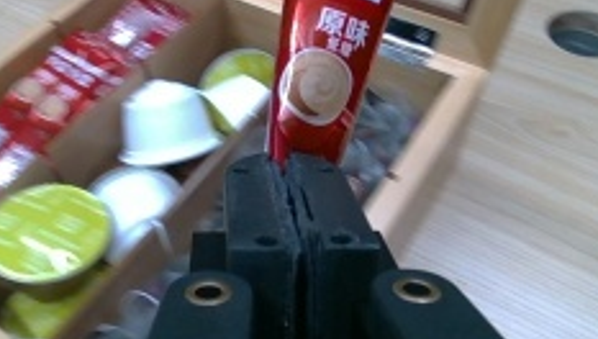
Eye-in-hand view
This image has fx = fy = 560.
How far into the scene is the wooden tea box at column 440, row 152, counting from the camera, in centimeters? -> 25.4 cm
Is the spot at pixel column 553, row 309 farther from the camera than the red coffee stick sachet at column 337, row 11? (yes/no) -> yes
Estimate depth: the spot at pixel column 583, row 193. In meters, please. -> 0.320 m
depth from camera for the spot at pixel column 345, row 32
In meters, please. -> 0.099 m
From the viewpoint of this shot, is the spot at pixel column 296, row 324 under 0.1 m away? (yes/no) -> yes
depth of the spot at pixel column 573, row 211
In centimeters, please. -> 31.3 cm
